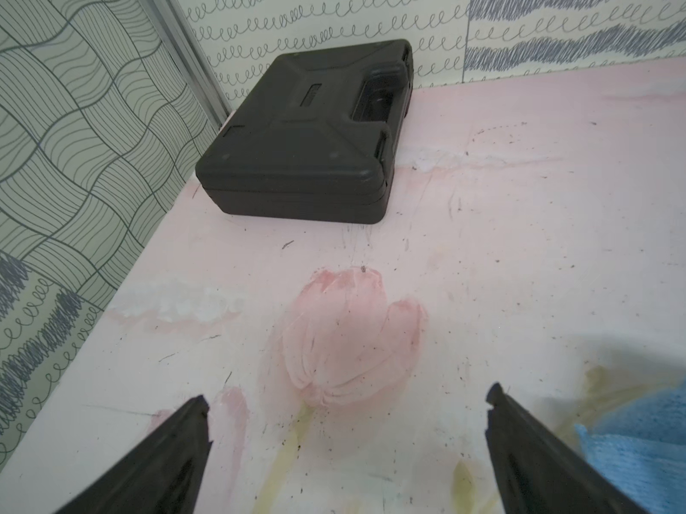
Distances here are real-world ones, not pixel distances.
**Can you estimate how far pixel [343, 180] is from pixel [198, 78]? Reply in plain English.**
approx 0.364 meters

**What's nearer the camera in this picture, pixel [663, 31] or the blue cloth seen at [678, 444]? Reply in plain English.**
The blue cloth seen at [678, 444] is closer to the camera.

**What's the z-distance of the black case seen at [299, 134] from the camera? Reply in plain English.**
Estimated at 0.269 meters.

**For this image, determine the depth of pixel [198, 78]. Reply in plain English.**
Roughly 0.445 meters.

**farther from camera: pixel [550, 454] or pixel [619, 192]? Reply in plain English.**
Pixel [619, 192] is further away.

**From the camera's point of view, which is nearer: pixel [288, 423] or pixel [387, 177]? Reply in plain English.**
I'd say pixel [288, 423].

**Depth to pixel [343, 180], please. Reply in plain English.**
That's 0.236 meters.

